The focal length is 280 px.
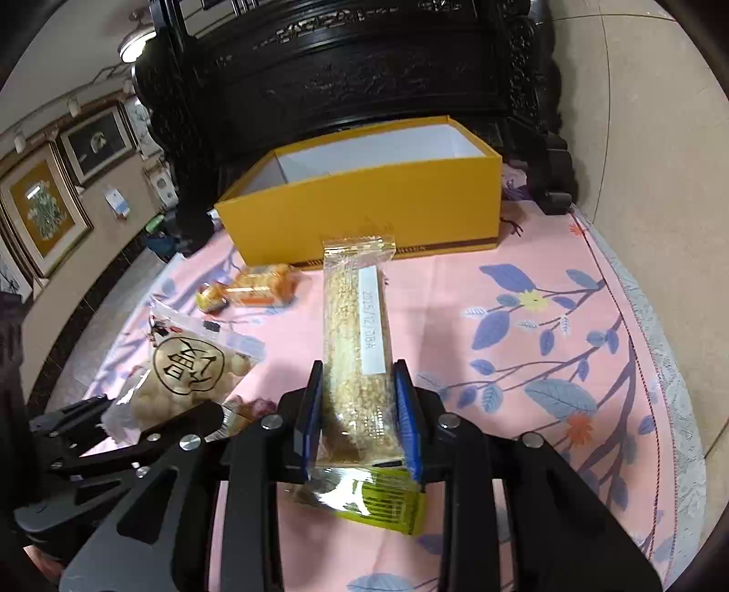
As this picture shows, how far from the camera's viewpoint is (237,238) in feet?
1.06

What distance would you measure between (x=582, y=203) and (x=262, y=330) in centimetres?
50.3

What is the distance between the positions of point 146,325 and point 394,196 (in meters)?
0.41

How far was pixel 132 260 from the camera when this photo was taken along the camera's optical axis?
264.2 cm

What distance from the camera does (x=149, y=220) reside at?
112.39 inches

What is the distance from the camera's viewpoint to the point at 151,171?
271.3 centimetres

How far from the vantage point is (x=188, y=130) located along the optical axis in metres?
0.42

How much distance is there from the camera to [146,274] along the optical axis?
7.400 ft

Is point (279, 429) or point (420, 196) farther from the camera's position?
point (420, 196)

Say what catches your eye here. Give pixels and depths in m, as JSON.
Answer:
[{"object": "cereal bar", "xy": [358, 337], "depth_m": 0.114}, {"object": "yellow box", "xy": [364, 209], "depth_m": 0.281}]

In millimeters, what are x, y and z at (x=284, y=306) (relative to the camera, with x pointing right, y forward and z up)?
(-88, 317, -9)

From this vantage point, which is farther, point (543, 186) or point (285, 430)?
point (543, 186)

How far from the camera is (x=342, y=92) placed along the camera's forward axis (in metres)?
0.41

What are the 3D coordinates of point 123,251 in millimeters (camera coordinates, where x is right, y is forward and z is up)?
(-2916, 2491, 582)

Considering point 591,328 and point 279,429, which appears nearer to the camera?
point 279,429

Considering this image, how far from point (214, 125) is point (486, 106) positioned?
21.81 inches

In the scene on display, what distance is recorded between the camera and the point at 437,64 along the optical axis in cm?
35.1

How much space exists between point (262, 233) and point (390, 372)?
26.6cm
